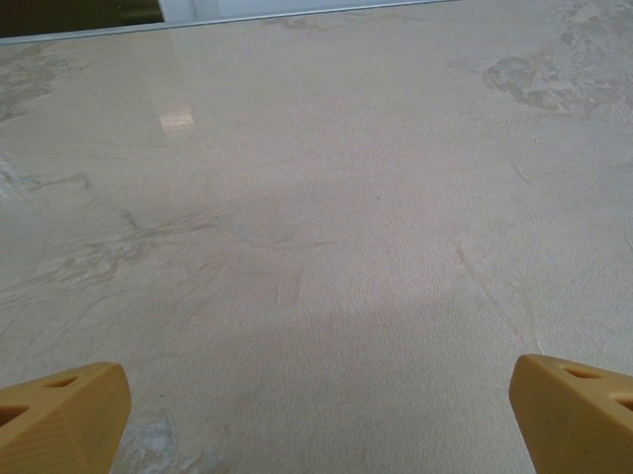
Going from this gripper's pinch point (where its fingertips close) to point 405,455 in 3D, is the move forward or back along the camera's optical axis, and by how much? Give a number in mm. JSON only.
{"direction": "forward", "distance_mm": 44}

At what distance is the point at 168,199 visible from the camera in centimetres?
21.9

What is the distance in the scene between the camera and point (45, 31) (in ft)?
1.229

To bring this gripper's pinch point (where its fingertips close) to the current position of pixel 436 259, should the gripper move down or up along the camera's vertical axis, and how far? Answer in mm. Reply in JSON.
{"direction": "up", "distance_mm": 22}

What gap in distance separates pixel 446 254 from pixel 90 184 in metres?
0.206

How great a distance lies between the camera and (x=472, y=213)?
208 millimetres

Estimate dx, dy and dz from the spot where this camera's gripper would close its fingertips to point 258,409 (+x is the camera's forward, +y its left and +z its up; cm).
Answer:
(5.5, 2.2, -3.4)

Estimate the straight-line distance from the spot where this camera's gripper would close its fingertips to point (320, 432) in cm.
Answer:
6.4

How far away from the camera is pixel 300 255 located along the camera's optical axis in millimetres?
194

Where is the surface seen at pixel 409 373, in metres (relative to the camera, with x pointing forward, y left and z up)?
(0.156, -0.040, -0.057)

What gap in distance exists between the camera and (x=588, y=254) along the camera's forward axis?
0.624 feet

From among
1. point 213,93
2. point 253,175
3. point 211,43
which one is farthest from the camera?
point 211,43

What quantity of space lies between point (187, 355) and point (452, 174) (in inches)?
6.85

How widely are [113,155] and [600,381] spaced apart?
0.262m

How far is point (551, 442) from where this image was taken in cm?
7.9

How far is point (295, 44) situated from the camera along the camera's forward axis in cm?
33.0

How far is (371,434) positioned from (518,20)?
383 mm

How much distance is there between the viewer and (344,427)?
14.4cm

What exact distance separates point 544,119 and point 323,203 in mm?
169

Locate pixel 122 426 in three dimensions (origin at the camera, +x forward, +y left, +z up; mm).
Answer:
(92, 46, -46)

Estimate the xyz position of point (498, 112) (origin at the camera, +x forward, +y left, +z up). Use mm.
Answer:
(265, -129, 85)

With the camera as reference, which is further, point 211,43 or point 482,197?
point 211,43

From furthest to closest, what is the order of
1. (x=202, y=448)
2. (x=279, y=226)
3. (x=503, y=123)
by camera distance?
1. (x=503, y=123)
2. (x=279, y=226)
3. (x=202, y=448)

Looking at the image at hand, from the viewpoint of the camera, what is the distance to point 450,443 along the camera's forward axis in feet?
0.459

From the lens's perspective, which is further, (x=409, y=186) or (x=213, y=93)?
(x=213, y=93)

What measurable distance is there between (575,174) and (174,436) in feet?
0.817

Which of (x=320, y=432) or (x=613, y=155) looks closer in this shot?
(x=320, y=432)
